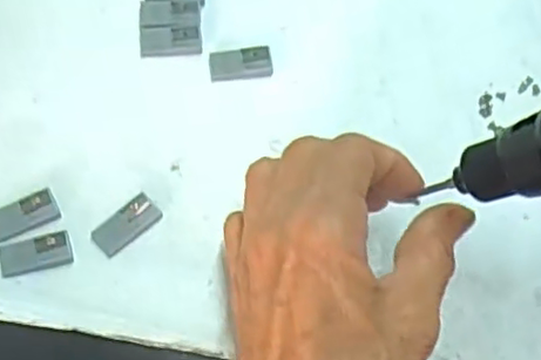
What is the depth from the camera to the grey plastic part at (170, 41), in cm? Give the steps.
Edge pixels: (140, 42), (201, 40)
Real size across the line of sight: about 2.8 cm
Size in the image = sqrt((201 - 140)^2 + (42 - 40)^2) = 61 px
Focal length: about 730 px
Distance = focal length * real size / size in the image = 730 * 2.8 / 61 = 33.5 cm
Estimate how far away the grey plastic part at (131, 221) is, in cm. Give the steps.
Edge pixels: (98, 248), (154, 203)
Real size across the line of sight: about 2.9 cm
Size in the image = sqrt((154 - 98)^2 + (248 - 203)^2) = 72 px
Distance = focal length * real size / size in the image = 730 * 2.9 / 72 = 29.4 cm
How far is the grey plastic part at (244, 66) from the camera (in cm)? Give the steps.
Edge pixels: (209, 68), (271, 60)
Real size across the line of sight: about 2.8 cm
Size in the image = sqrt((271 - 209)^2 + (68 - 60)^2) = 63 px
Distance = focal length * real size / size in the image = 730 * 2.8 / 63 = 32.4 cm
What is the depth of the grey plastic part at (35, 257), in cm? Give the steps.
Edge pixels: (0, 262), (71, 245)
Real size across the line of sight: about 2.9 cm
Size in the image = sqrt((71 - 0)^2 + (262 - 245)^2) = 73 px
Distance = focal length * real size / size in the image = 730 * 2.9 / 73 = 29.0 cm
